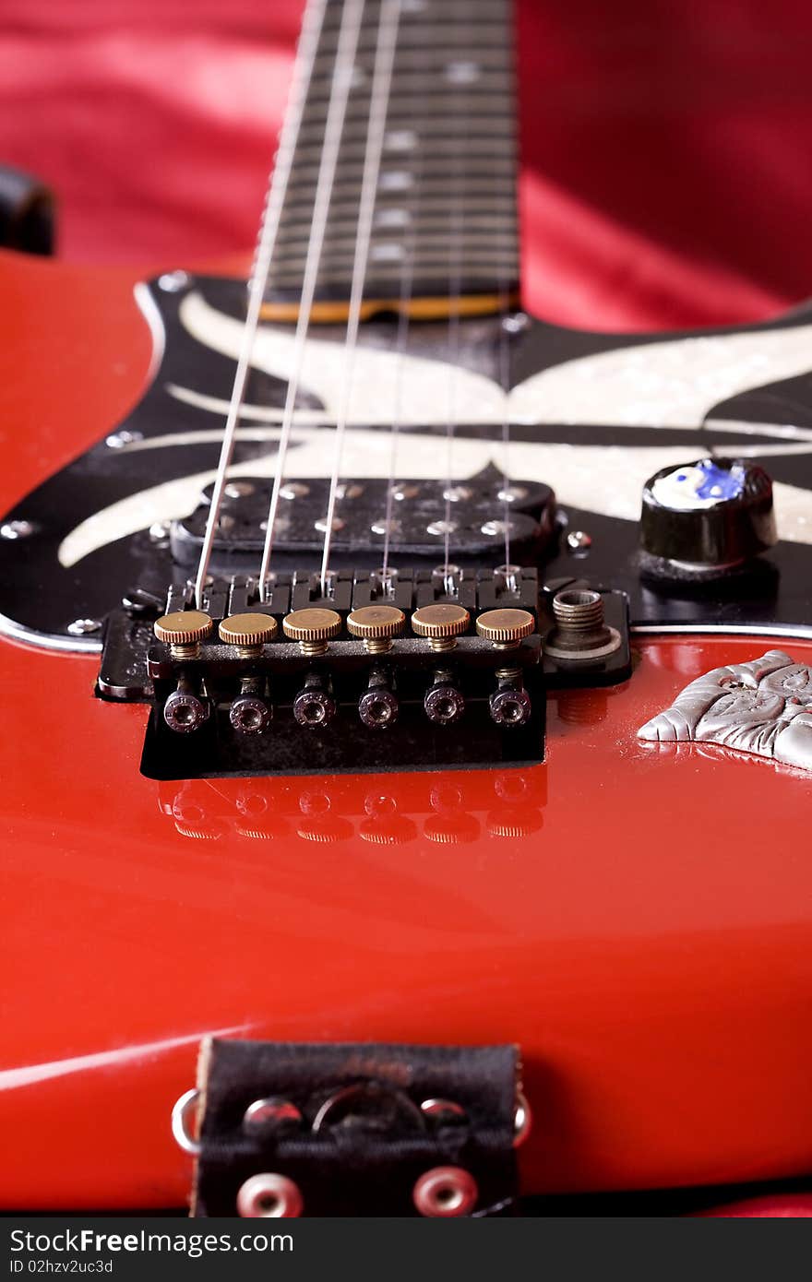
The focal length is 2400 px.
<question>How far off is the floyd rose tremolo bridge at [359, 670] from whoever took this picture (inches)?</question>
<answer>16.0</answer>
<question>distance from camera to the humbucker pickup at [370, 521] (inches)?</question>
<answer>18.3</answer>
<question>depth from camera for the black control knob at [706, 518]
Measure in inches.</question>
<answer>17.4</answer>
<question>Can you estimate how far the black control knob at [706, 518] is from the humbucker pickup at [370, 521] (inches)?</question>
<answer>2.6</answer>
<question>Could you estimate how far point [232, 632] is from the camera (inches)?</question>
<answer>15.8</answer>
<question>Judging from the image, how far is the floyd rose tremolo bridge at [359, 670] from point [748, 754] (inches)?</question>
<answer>2.6</answer>
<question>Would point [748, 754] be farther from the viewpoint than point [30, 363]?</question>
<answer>nope</answer>
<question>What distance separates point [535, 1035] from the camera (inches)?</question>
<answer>14.3</answer>
